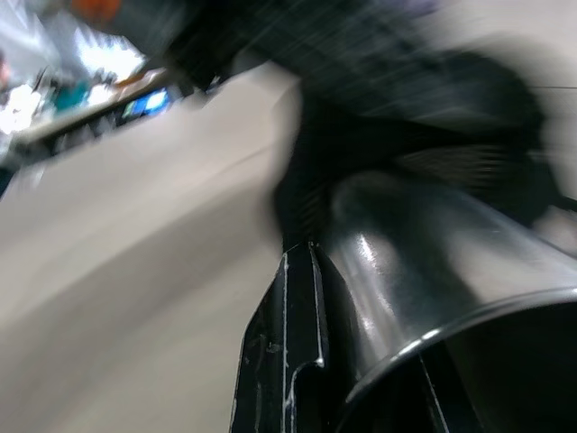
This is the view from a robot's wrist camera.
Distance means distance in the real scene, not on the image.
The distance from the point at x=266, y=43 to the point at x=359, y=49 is 0.023 meters.
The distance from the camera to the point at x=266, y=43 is 0.089 meters.
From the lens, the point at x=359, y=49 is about 0.082 meters away.
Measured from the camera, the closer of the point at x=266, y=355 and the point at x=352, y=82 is the point at x=266, y=355.
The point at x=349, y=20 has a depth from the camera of 0.082 meters.
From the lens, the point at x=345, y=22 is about 0.082 meters away.
